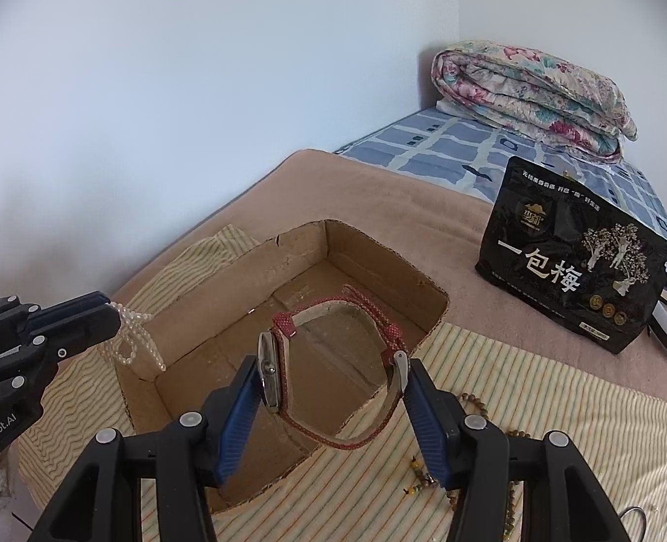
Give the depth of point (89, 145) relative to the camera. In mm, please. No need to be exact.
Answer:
257 millimetres
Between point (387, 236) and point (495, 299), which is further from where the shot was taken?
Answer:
point (387, 236)
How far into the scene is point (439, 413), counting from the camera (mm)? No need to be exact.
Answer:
78 millimetres
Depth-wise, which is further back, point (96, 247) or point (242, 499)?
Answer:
point (96, 247)
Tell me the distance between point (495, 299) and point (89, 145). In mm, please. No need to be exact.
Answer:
528 millimetres
